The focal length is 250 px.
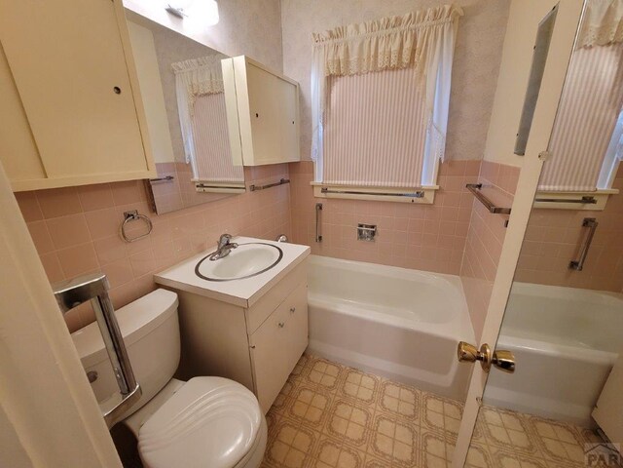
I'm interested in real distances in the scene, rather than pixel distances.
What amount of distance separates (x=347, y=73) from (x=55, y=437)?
2.11 m

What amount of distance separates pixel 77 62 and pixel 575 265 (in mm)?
1892

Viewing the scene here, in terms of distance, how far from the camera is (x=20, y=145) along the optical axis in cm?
68

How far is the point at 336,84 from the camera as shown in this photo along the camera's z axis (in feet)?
6.10

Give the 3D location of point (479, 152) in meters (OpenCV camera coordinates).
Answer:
(1.13, -0.55, 1.71)

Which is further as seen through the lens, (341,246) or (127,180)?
(341,246)

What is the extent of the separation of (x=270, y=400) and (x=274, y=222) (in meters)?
1.25

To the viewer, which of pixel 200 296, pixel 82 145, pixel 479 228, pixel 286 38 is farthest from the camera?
pixel 286 38

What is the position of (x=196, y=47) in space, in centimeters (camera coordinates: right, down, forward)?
(-57, -92, 126)

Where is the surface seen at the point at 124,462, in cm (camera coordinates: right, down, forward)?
(-85, 103, 115)

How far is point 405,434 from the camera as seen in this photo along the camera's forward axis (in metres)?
1.32

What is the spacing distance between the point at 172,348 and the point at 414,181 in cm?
180

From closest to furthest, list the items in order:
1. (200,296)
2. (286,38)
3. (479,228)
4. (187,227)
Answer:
(200,296), (187,227), (479,228), (286,38)

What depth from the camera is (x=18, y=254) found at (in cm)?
23

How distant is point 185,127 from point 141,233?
1.84 feet

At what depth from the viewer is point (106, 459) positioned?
31cm

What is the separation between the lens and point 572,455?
750 mm

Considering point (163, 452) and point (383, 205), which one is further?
point (383, 205)

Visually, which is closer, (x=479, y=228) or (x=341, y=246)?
(x=479, y=228)

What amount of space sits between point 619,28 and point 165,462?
173cm

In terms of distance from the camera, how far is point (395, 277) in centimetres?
212

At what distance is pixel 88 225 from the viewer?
91 centimetres

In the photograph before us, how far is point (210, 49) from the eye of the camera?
1.33m
